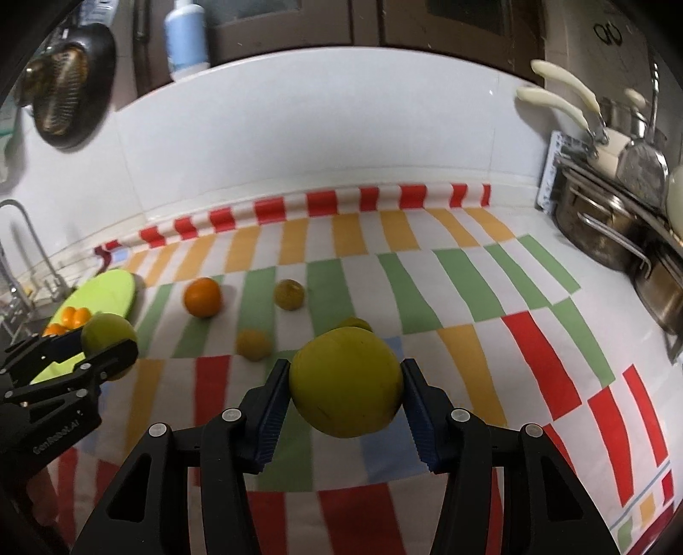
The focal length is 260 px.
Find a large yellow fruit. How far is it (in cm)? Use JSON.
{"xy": [345, 376], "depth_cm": 9.1}
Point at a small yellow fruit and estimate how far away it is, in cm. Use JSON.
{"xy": [288, 295], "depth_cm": 22.4}
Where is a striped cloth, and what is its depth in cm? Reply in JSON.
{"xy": [468, 291], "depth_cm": 24.3}
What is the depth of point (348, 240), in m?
0.32
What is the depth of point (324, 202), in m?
0.35
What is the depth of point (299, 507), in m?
0.12
